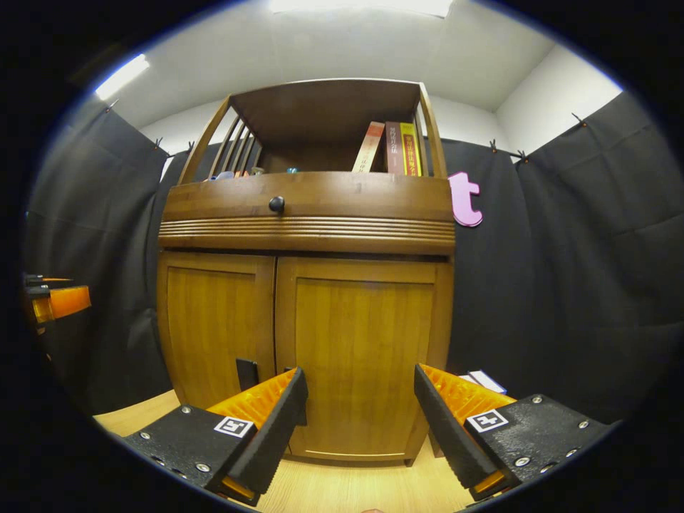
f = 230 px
**which one is more distant the spot at (476, 135) or the spot at (314, 415)
Answer in a sentence.**
The farther one is the spot at (476, 135).

**Range to the spot at (162, 285)? Tell me briefly.**
About 37.9 centimetres from the camera.

**Range to the spot at (246, 266)? Tell me briefly.**
34.5 centimetres.

**The spot at (162, 285) and the spot at (246, 266): distance? Tell me briefly.**
Just about 24.4 centimetres.

**What is the range offset of the spot at (439, 112) behind the spot at (382, 273)? Tell me briefly.**
Approximately 83.5 centimetres.

**Please determine how far apart the spot at (301, 315) and the spot at (476, 135) are. Tell me briefly.**
158.7 centimetres

**What's the camera depth reading for the spot at (301, 315)? Tell me briefly.**
Estimated at 32.5 centimetres.

